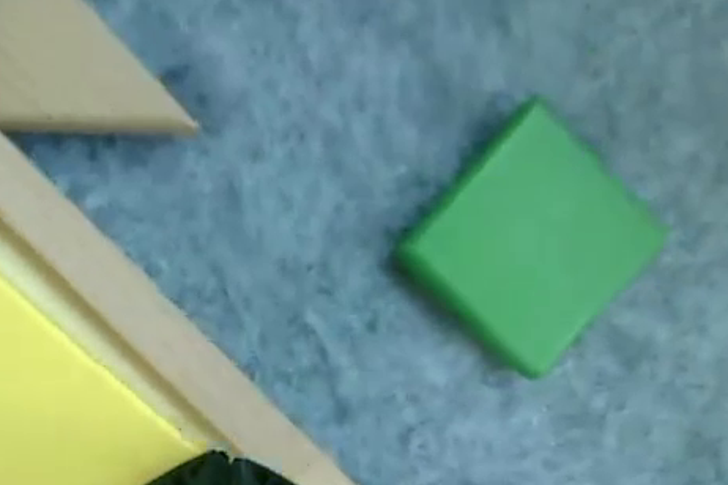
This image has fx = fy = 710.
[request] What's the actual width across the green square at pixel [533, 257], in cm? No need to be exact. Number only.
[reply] 4
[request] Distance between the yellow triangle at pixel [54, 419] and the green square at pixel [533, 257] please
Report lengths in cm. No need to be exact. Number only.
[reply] 9
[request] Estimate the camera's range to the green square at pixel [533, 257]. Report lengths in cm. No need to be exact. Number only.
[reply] 12
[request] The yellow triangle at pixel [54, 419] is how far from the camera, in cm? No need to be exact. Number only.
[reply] 12
